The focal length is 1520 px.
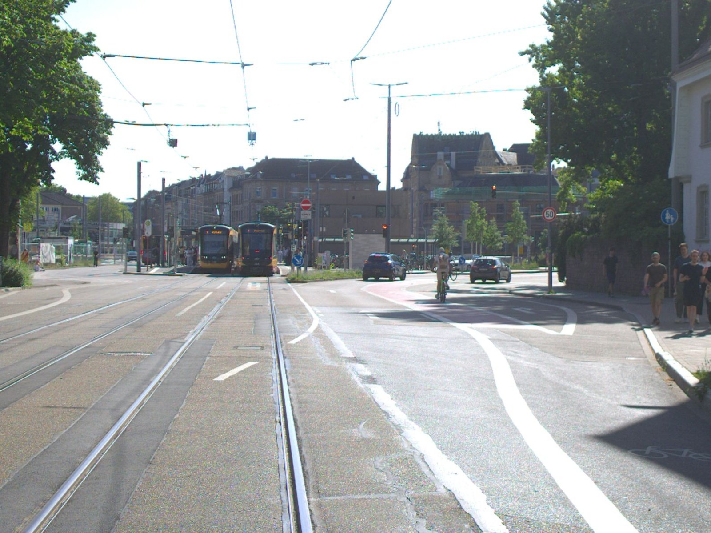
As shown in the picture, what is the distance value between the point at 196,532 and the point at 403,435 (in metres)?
4.58

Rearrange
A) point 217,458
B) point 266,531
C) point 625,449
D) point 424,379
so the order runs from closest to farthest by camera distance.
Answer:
point 266,531 < point 217,458 < point 625,449 < point 424,379

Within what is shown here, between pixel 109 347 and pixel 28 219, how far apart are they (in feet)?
142

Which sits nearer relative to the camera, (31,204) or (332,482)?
(332,482)

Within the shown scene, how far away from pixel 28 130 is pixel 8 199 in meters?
6.82

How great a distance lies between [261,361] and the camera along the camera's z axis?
2088 centimetres

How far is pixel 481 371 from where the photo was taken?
2083cm

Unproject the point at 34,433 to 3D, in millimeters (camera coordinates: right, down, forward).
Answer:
(-2648, 1370, 12557)

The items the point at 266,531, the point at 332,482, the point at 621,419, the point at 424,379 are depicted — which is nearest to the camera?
the point at 266,531

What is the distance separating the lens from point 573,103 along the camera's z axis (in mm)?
68902

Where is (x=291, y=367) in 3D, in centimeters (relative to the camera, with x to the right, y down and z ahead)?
(-85, 134, 2020)

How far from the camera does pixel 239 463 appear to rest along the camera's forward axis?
10.9 metres

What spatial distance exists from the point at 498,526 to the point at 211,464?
9.92 ft

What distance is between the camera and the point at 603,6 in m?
68.7

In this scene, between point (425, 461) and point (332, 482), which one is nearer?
point (332, 482)

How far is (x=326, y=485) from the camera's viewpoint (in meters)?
10.0

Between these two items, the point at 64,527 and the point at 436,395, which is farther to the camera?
the point at 436,395

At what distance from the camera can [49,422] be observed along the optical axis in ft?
43.9

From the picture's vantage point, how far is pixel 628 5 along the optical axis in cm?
6610

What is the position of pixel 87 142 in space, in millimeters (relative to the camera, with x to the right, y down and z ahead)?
(-12246, -5655, 69544)

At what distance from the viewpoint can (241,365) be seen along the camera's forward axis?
19.9m

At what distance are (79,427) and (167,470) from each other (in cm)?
254

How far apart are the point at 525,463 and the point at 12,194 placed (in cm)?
5620
